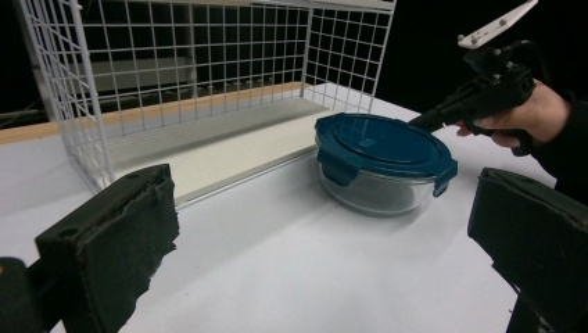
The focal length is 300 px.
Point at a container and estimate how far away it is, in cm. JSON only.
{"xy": [386, 164], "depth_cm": 30.0}
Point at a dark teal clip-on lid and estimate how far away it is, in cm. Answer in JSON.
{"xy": [372, 143], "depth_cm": 34.8}
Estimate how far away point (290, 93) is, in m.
0.662
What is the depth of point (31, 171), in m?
0.321
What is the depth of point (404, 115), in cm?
60.5
